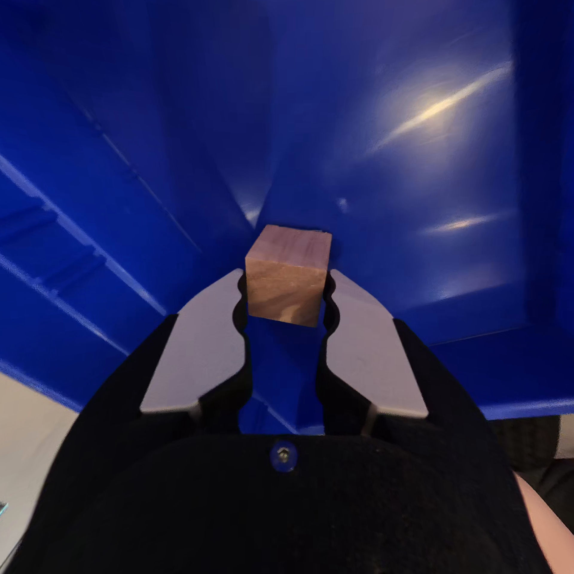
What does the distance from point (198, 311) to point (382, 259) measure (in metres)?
0.11

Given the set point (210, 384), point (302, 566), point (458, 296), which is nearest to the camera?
point (302, 566)

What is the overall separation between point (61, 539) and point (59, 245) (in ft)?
0.32

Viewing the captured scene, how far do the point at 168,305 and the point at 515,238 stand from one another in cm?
18.8

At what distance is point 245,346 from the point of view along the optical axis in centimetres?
7.9

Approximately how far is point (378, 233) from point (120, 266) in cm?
13.4

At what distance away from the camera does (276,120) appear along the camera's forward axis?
111 mm

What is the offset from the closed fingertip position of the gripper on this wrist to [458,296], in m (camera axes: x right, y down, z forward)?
(0.110, 0.014, 0.010)

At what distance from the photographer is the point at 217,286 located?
11.0cm

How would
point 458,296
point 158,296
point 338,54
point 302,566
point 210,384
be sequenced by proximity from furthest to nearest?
1. point 458,296
2. point 158,296
3. point 338,54
4. point 210,384
5. point 302,566

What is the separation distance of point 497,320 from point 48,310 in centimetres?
24.0

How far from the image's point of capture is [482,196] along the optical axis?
0.387ft

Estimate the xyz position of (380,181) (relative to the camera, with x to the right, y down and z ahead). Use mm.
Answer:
(47, -53, 121)

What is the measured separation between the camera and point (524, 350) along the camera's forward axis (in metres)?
0.15

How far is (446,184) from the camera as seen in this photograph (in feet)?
0.38

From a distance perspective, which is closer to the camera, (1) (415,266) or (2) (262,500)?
(2) (262,500)

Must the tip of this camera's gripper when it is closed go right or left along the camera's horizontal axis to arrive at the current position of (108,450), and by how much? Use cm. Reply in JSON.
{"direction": "left", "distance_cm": 3.8}

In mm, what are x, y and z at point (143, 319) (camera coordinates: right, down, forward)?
(-70, 16, 118)

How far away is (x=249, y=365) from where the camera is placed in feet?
0.24

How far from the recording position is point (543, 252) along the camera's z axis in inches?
5.11

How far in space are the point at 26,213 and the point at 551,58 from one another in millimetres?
203

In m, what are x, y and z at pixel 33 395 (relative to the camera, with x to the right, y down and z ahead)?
(-1.785, 0.767, 1.695)

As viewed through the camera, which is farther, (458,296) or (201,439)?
(458,296)

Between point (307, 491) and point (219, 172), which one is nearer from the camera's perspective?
point (307, 491)

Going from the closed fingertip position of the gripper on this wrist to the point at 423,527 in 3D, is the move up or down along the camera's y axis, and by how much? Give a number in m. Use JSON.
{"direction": "down", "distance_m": 0.049}

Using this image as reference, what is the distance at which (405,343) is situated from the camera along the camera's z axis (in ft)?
0.27

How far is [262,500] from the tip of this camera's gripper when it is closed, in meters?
0.11
